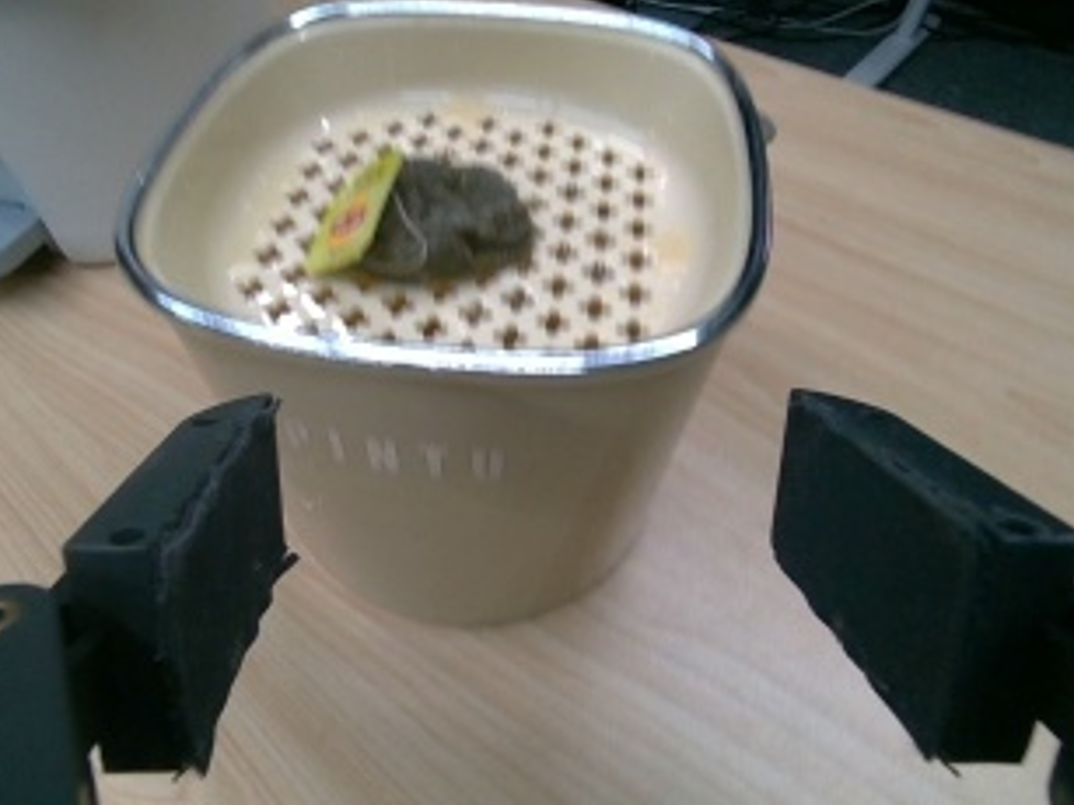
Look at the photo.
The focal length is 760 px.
**Question:** Planning a pinch grasp: is the soaked tea bag at column 456, row 218 narrower than the 3 in finger gap? Return a boolean.
**Answer:** True

**Question:** The soaked tea bag at column 456, row 218 to the beige round container at column 488, row 393, how far, in inches? Roughly is fine. Reply in plain English.
**Answer:** In the real scene, the soaked tea bag at column 456, row 218 and the beige round container at column 488, row 393 are separated by 2 in, point to point.

**Question:** What's the distance from my viewpoint to the beige round container at column 488, row 393, in inches? Roughly is fine. Reply in plain English.
**Answer:** The beige round container at column 488, row 393 is at a depth of 6 in.

